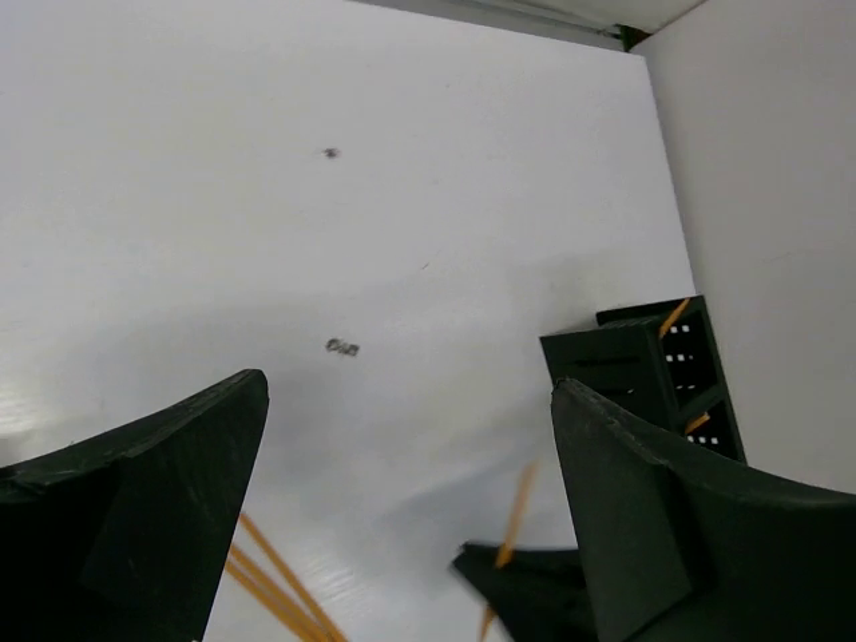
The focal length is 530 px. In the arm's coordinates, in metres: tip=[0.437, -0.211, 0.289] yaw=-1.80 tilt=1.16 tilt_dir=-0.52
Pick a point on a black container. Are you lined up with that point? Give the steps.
Black container: at (654, 365)
Going straight down, the gripper lands at: (203, 407)
Gap right in the picture ≈ 0.341 m
Gap up in the picture ≈ 0.044 m
Picture right, in the arm's axes = (cos(yaw), sin(yaw)) = (cos(-1.80), sin(-1.80)) = (-0.227, -0.974)
Picture up, in the arm's axes = (-sin(yaw), cos(yaw)) = (0.974, -0.227)
Move = gap right × picture right + gap up × picture up = 0.341 × (-0.227, -0.974) + 0.044 × (0.974, -0.227) = (-0.035, -0.342) m
Target = tip + move = (0.437, -0.211) + (-0.035, -0.342) = (0.402, -0.553) m
Distance to move = √((-0.035)² + (-0.342)²) = 0.344 m
Lined up (within 0.02 m)? 0.344 ≥ 0.02, so no
